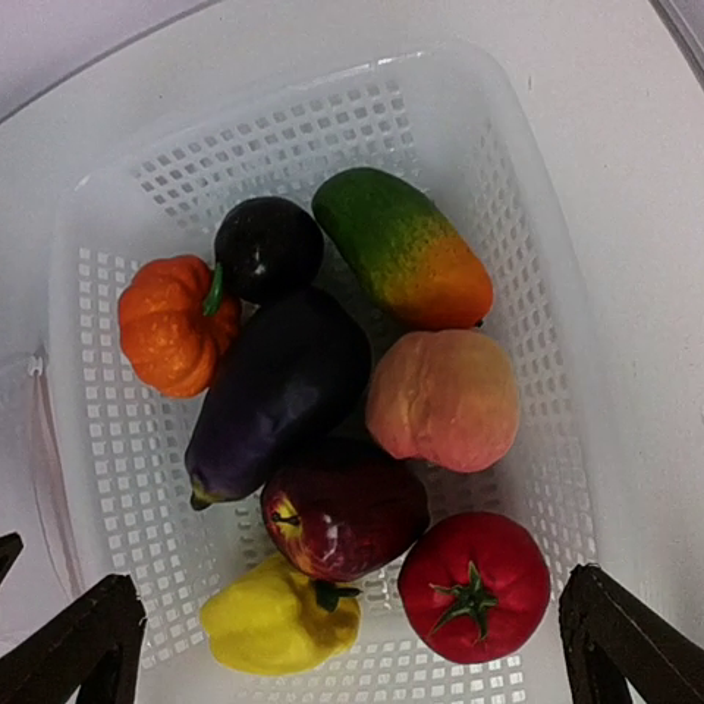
Which of the green-orange mango @ x=405, y=247 or the yellow pepper @ x=279, y=616 could be slid left, as the camera sees it, without getting any closer to the other?
Answer:
The yellow pepper.
Which direction, left or right, do you sweep the orange pumpkin @ x=175, y=326 to get it closer to the gripper, as the camera sees it?
Answer:
Right.
If the camera were centred on the green-orange mango @ x=405, y=247 and should pan to centre the purple eggplant @ x=279, y=389, which pan direction would be an error, right or left?
Answer:
Right.
From the camera's view, to sweep the orange pumpkin @ x=175, y=326 away from the gripper, do you sweep to the right?
Answer:
No.
If y increases upward from the bottom of the image, is the y of the purple eggplant @ x=279, y=389 minus the y of the yellow pepper @ x=279, y=616 negative or positive?
Answer:
Positive.
